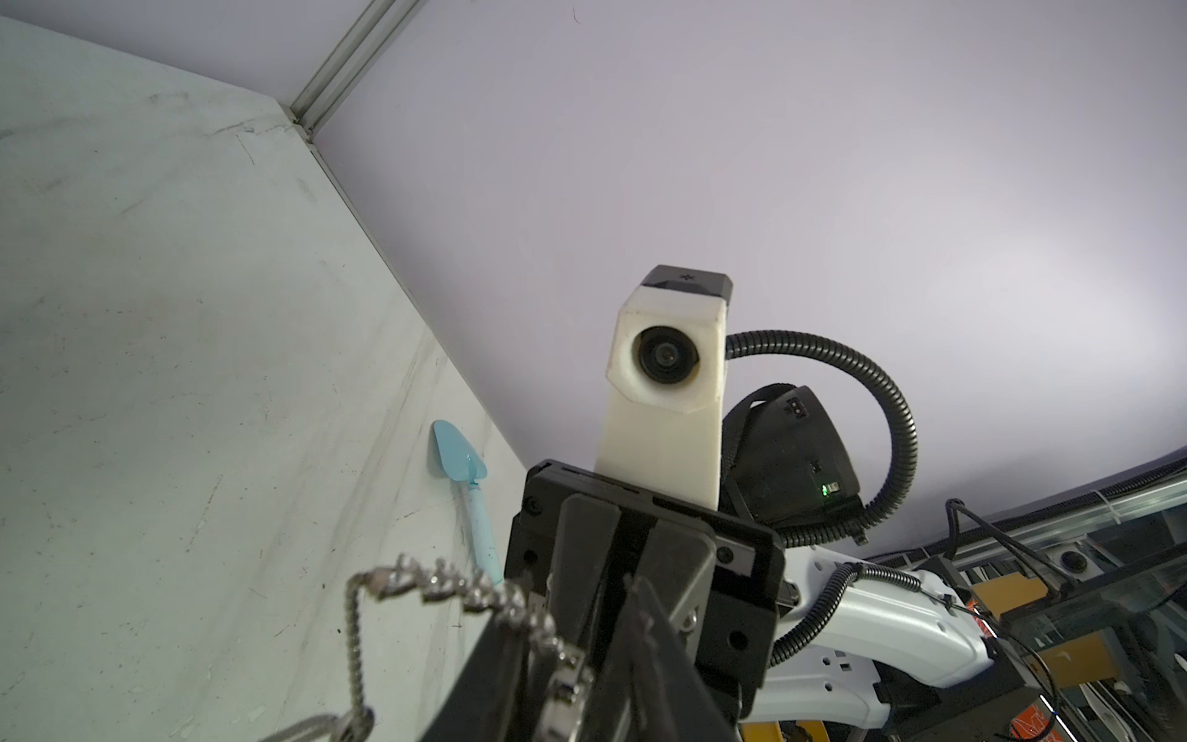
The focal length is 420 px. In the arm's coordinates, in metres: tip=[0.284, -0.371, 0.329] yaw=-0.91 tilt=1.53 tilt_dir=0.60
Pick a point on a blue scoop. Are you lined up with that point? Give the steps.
Blue scoop: pixel (468, 475)
Going straight down, the gripper lands: below the image
Error right in the image ≈ 0.138 m
Error up in the image ≈ 0.314 m
Image right, in the arm's axes = (cos(yaw), sin(yaw)) = (cos(-0.91), sin(-0.91)) = (0.614, -0.790)
Image up, in the arm's axes = (-sin(yaw), cos(yaw)) = (0.790, 0.614)
Move = error right × image right + error up × image up = 0.138 × (0.614, -0.790) + 0.314 × (0.790, 0.614) = (0.333, 0.084) m
Goal = tip + move = (0.284, -0.371) + (0.333, 0.084) = (0.617, -0.287) m
Distance to move = √(0.333² + 0.084²) = 0.343 m
Lined up (within 0.02 m)? 0.343 ≥ 0.02, so no
